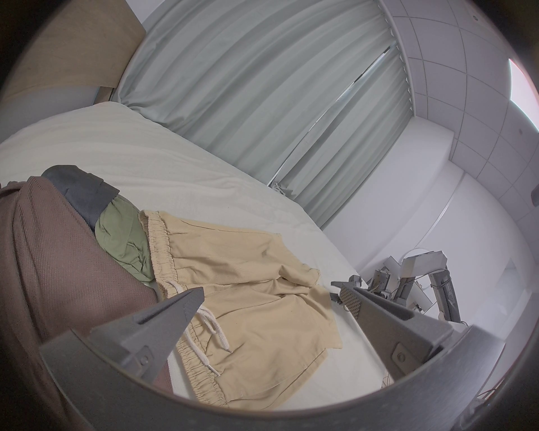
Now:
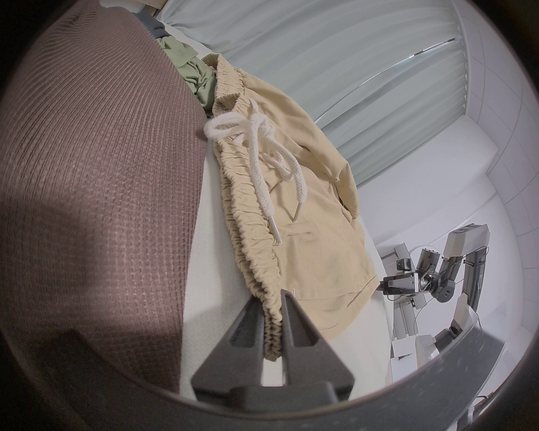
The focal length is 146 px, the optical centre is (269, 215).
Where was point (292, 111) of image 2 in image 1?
[215, 264]
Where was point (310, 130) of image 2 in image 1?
[233, 272]
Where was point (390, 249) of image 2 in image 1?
[380, 265]
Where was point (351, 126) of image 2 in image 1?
[310, 168]
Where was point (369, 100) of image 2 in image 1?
[320, 141]
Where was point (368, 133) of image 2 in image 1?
[327, 170]
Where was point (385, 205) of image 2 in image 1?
[362, 227]
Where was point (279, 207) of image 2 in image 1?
[217, 349]
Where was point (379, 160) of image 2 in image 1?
[344, 189]
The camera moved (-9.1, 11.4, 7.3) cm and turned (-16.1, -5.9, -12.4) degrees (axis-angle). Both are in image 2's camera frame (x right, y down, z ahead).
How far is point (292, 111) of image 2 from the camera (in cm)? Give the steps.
Match in image 1: (215, 264)
Lens distortion: too large to triangulate
Estimated depth ≈ 14.4 cm
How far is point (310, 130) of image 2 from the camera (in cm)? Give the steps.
Match in image 1: (233, 272)
Lens distortion: too large to triangulate
Estimated depth ≈ 15.5 cm
